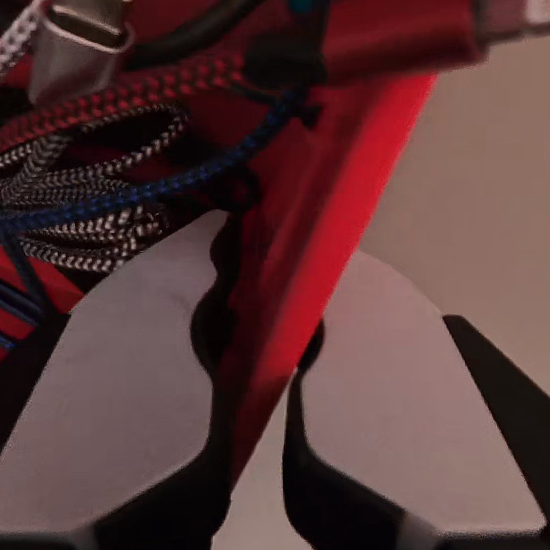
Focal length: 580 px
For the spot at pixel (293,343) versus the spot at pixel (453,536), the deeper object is the spot at pixel (293,343).
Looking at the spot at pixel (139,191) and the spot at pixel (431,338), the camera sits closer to the spot at pixel (431,338).
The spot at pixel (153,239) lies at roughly fourteen centimetres from the camera.
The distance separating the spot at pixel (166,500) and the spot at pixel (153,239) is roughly nine centimetres.
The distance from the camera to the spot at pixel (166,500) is seven centimetres.
